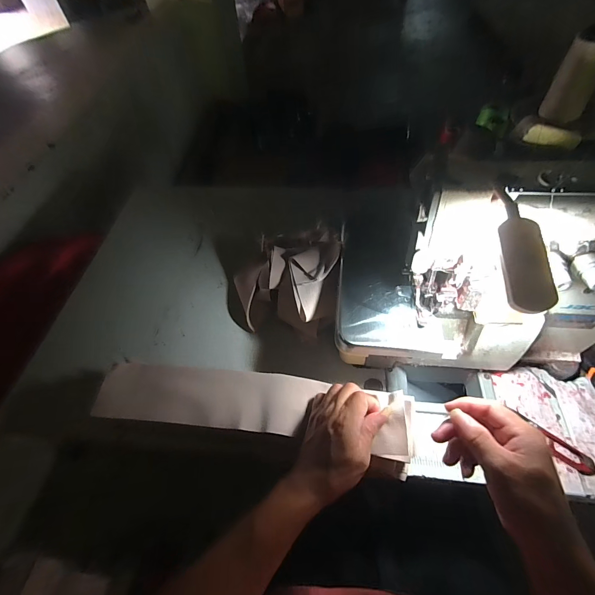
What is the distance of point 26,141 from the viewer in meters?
1.02

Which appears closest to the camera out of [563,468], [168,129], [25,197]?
[563,468]

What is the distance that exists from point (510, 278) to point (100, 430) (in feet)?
2.53

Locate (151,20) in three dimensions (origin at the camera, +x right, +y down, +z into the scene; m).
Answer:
(-0.804, -1.525, 1.748)

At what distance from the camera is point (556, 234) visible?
0.30 meters

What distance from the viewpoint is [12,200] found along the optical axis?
0.87 metres

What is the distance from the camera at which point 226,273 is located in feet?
1.84

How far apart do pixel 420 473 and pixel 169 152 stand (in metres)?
1.73

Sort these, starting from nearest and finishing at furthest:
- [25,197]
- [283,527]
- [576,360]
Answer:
1. [283,527]
2. [576,360]
3. [25,197]

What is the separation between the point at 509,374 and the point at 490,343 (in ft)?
0.28

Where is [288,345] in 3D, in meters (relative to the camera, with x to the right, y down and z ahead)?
(-0.014, 0.070, 0.461)

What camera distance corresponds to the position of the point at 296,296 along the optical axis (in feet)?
1.42

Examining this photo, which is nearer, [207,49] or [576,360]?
[576,360]

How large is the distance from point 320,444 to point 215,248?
411 millimetres

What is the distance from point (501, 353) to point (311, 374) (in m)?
0.24

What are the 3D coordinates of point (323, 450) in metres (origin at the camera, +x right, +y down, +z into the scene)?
(0.024, 0.144, 0.299)

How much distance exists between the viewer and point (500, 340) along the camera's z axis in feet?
1.23

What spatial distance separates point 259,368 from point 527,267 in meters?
0.33

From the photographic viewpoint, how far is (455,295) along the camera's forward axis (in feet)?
1.14

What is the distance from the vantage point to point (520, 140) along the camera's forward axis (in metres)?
0.35

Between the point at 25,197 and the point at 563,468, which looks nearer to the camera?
the point at 563,468

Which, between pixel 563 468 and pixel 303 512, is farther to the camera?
pixel 563 468

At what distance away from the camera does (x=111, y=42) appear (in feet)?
5.73
